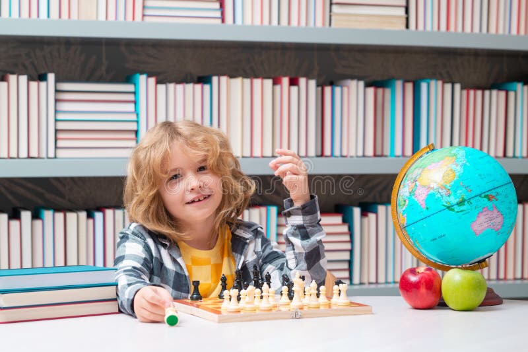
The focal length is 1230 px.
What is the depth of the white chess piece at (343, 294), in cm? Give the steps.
Endpoints: (345, 283), (343, 305)
Physical size ≈ 4.2 cm
Apparent size = √((345 − 343)² + (305 − 283)²) = 22 px
Depth = focal length × physical size ÷ apparent size = 1230 × 4.2 ÷ 22 = 234.8 cm
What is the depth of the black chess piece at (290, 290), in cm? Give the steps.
Endpoints: (289, 280), (290, 300)
Physical size ≈ 3.7 cm
Apparent size = √((290 − 289)² + (300 − 280)²) = 20 px
Depth = focal length × physical size ÷ apparent size = 1230 × 3.7 ÷ 20 = 227.6 cm
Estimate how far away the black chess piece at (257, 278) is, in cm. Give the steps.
Endpoints: (255, 264), (257, 288)
Physical size ≈ 4.8 cm
Apparent size = √((257 − 255)² + (288 − 264)²) = 24 px
Depth = focal length × physical size ÷ apparent size = 1230 × 4.8 ÷ 24 = 246.0 cm
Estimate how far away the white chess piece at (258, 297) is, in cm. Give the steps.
Endpoints: (257, 288), (257, 306)
Physical size ≈ 3.4 cm
Apparent size = 306 − 288 = 18 px
Depth = focal length × physical size ÷ apparent size = 1230 × 3.4 ÷ 18 = 232.3 cm
